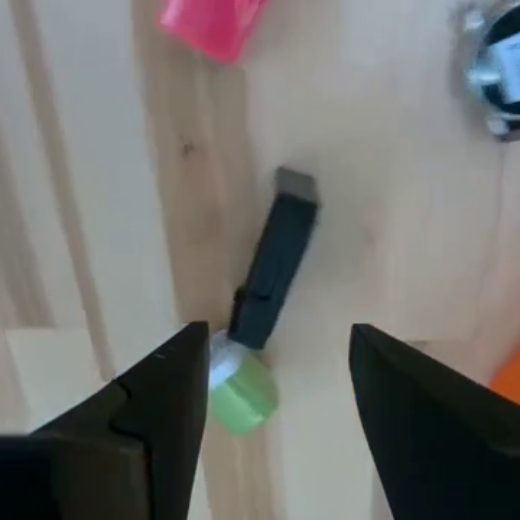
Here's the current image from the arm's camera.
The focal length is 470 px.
<question>Check the wrist cam and decide if the hand goes up or down to aim at the pink charger located at (214,23).</question>
<answer>That's a move up.</answer>
<question>What's the camera depth reading for the pink charger located at (214,23)? No need to be exact.</question>
<answer>14 centimeters.</answer>
<question>is the pink charger located at (214,23) left of the jaws
Answer yes or no.</question>
<answer>Yes</answer>
